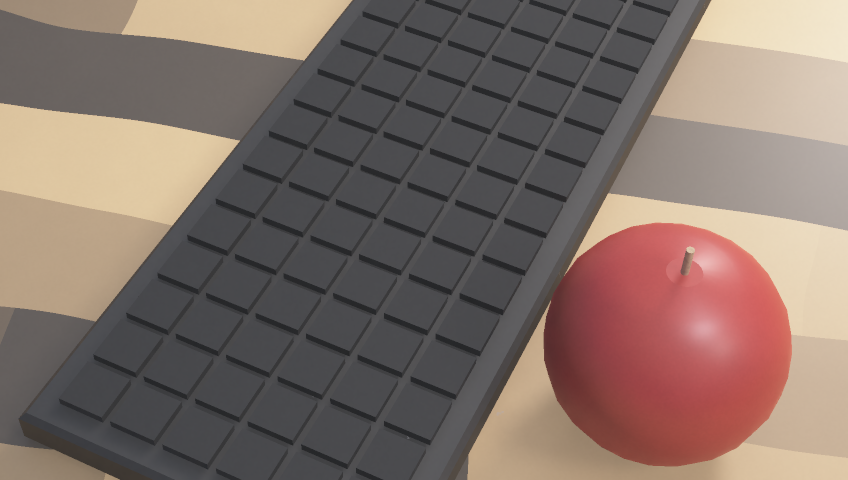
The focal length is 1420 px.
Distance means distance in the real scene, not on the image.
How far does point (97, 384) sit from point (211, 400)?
0.121 ft

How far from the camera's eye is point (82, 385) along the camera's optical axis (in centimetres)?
44.7

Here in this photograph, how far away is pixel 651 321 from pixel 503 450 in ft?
0.251

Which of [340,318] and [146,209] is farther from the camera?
[146,209]

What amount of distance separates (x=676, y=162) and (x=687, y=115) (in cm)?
2.7

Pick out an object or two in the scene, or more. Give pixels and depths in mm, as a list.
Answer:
- keyboard (370, 247): 487 mm

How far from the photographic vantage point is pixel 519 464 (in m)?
0.452

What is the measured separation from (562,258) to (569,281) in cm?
5.9

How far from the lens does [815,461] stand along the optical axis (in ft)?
1.496

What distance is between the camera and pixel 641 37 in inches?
22.22

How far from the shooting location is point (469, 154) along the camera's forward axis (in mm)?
518

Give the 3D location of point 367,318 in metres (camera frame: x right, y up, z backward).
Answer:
(-0.019, -0.026, -0.467)

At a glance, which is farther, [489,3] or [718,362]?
[489,3]

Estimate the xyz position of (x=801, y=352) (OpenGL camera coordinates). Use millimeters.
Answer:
(129, -39, -484)

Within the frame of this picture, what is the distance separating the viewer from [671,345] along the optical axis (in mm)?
405

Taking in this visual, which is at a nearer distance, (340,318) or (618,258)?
(618,258)

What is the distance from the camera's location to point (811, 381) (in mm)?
477

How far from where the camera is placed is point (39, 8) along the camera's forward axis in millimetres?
590
